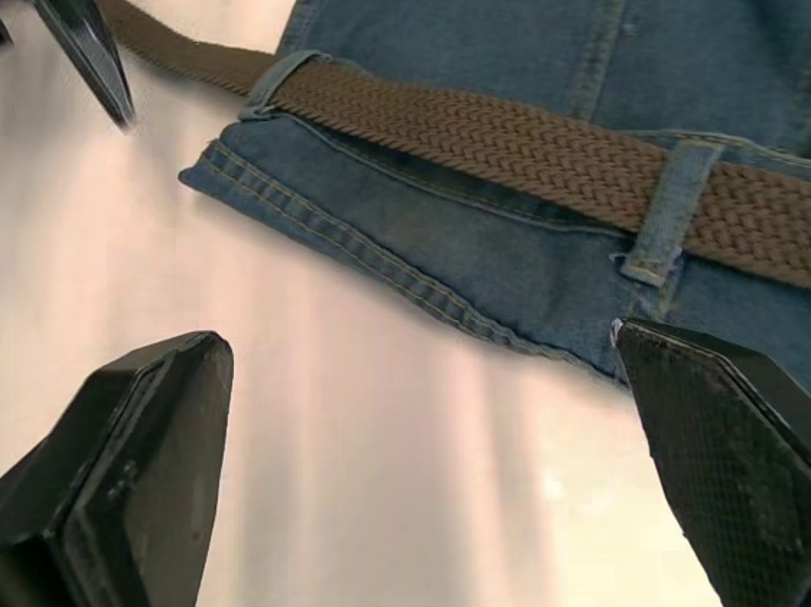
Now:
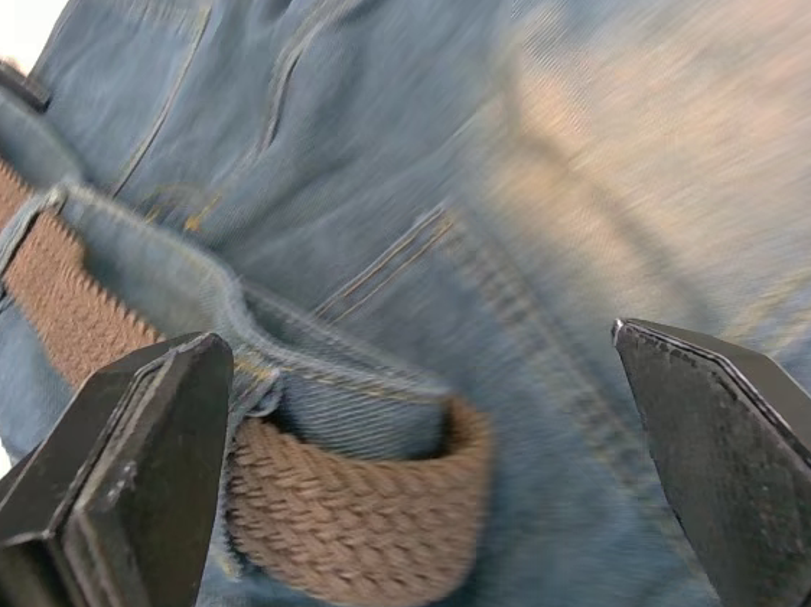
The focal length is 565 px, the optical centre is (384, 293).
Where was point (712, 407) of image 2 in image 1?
on the gripper
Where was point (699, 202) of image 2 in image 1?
out of view
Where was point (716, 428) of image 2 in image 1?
on the gripper
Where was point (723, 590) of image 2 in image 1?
on the gripper
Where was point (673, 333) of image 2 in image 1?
on the gripper
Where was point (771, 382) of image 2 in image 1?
on the gripper
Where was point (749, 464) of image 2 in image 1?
on the gripper
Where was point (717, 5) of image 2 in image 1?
out of view
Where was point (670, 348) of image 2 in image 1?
on the gripper
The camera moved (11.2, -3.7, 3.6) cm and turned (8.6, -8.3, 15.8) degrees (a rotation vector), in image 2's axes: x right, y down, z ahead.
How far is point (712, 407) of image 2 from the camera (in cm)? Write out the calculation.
In image 1: it moves with the camera, so can't triangulate
Estimated depth ≈ 7.4 cm
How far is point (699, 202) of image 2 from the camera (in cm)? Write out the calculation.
In image 1: out of view, so can't triangulate
Estimated depth ≈ 13.1 cm
